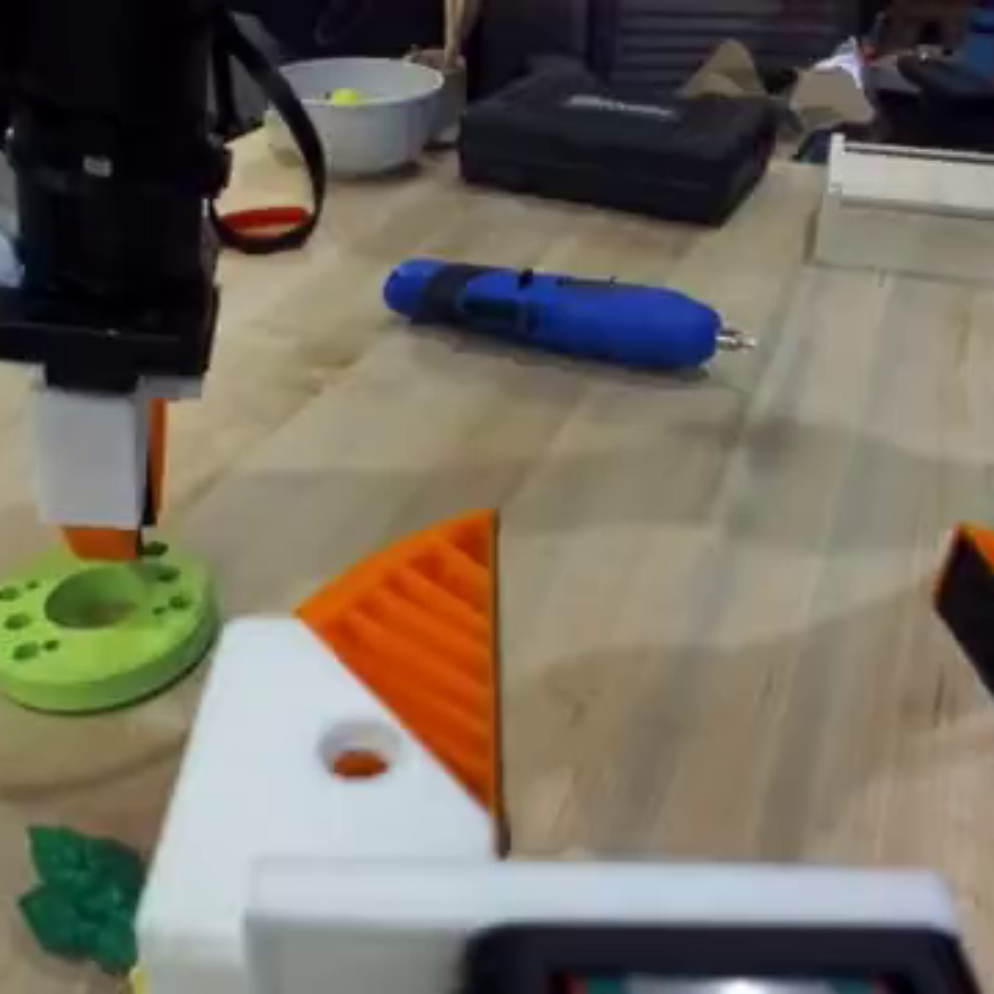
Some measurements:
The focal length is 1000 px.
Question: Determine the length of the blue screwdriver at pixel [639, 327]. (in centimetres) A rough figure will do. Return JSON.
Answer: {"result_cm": 23}

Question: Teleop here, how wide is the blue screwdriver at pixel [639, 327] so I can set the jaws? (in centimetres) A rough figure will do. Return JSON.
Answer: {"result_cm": 4}

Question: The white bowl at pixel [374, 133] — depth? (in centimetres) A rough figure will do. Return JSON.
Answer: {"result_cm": 82}

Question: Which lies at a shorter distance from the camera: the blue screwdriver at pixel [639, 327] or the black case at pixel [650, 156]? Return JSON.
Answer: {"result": "blue screwdriver"}

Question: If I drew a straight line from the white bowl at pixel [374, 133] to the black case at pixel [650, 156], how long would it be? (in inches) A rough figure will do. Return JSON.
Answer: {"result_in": 9}

